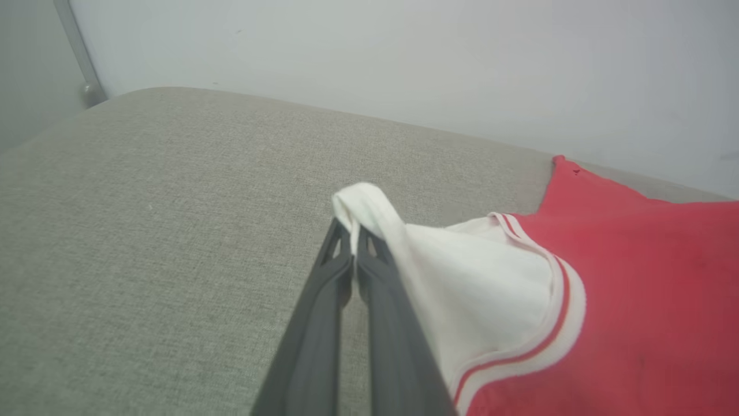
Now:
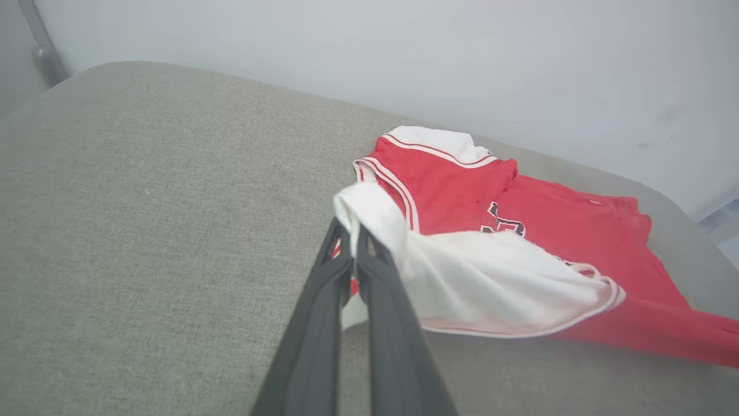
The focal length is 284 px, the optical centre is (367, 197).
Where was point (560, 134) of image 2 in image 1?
[622, 147]
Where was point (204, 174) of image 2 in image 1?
[217, 188]
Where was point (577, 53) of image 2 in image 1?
[635, 54]
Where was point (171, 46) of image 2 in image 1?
[206, 76]
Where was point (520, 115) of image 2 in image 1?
[573, 128]
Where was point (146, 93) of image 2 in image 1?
[170, 112]
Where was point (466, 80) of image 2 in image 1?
[508, 92]
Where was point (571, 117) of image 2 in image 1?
[633, 126]
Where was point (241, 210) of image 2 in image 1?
[255, 228]
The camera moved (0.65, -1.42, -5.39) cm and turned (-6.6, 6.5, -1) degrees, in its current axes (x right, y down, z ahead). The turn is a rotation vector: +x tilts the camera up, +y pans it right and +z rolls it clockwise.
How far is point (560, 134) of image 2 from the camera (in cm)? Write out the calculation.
In image 1: (622, 147)
Lens distortion: too large to triangulate
Depth ≈ 68.9 cm
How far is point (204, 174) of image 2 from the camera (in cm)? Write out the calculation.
In image 1: (217, 188)
Lens distortion: small
Without the rotation = (217, 188) rotated by (6.6, -6.5, 1) degrees = (171, 150)
Parallax in x = 171 - 204 = -33 px
Pixels from centre = 171 - 367 = -196 px
Depth = (focal length * move right - pixels from centre * move ahead) / parallax = (284 * 0.65 - (-196) * (-5.39)) / (-33) = (184.6 - 1056.44) / (-33) = -871.84 / (-33) = 26.4 cm
